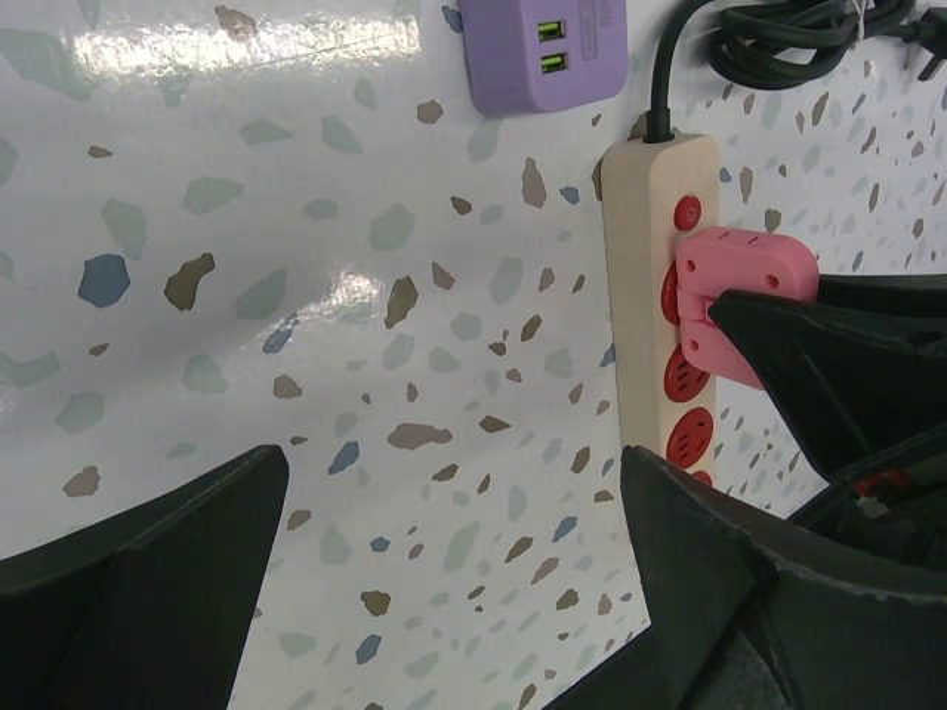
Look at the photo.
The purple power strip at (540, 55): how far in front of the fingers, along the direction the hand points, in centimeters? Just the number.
11.5

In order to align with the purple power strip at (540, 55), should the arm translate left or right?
right

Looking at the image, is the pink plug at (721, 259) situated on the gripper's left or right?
right

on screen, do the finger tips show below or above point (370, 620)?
above

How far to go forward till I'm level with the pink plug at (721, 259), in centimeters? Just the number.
10.3

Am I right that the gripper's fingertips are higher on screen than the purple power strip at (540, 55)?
no

